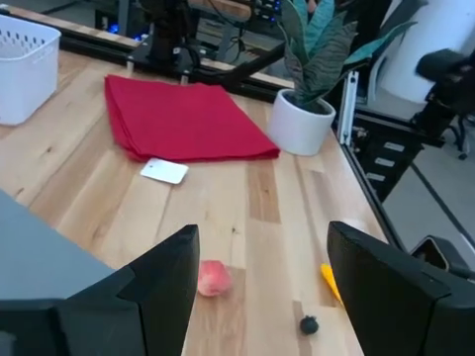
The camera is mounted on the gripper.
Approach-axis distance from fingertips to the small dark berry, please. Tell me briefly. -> 11.1 cm from the fingertips.
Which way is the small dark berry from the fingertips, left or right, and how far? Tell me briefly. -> Something like 5.4 cm right.
